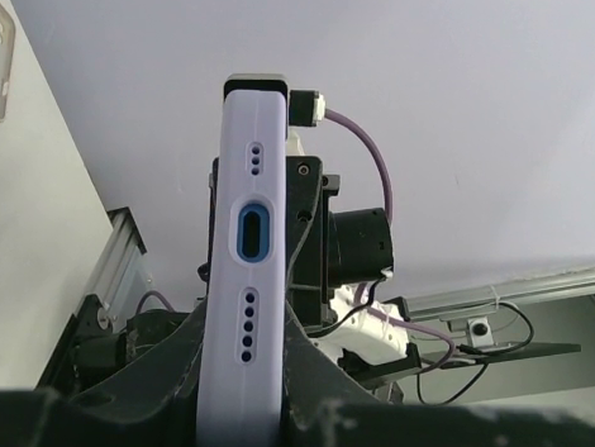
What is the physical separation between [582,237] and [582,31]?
35.0cm

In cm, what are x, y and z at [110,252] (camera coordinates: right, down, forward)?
(-28.2, 4.4, 73.4)

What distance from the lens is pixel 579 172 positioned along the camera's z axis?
838 millimetres

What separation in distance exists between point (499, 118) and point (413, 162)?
0.464 feet

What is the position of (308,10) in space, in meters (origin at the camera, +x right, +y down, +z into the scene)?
(0.014, -0.285, 0.683)

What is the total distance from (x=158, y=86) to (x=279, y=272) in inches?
27.02

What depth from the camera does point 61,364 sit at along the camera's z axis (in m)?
0.537

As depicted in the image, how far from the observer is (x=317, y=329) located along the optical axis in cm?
29.8

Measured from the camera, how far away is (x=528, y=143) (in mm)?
810

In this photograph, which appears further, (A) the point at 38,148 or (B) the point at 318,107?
(A) the point at 38,148

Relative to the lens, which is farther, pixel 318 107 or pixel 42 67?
pixel 42 67

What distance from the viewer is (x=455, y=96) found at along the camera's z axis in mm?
767

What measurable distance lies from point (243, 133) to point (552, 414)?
0.082m

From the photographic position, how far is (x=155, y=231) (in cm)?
84.4

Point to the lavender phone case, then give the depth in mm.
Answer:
[246, 305], 86 mm

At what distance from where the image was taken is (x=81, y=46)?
2.224 feet

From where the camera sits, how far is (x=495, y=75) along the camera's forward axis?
2.474 feet

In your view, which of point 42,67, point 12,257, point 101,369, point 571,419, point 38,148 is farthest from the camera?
point 42,67
